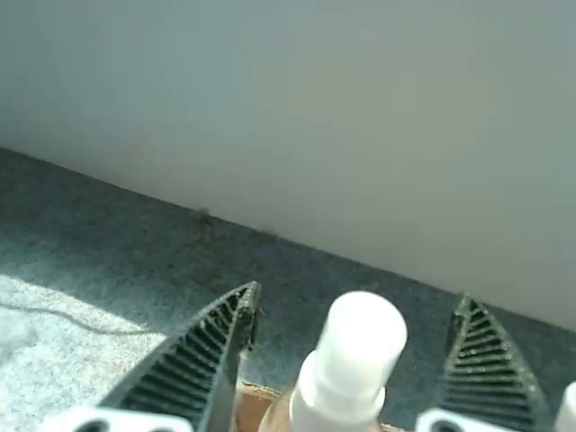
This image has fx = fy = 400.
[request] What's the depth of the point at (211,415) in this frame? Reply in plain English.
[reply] 3.1in.
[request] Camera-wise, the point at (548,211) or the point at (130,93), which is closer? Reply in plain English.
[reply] The point at (548,211) is nearer the lens.
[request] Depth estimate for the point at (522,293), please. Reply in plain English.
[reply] Its depth is about 10.9in.
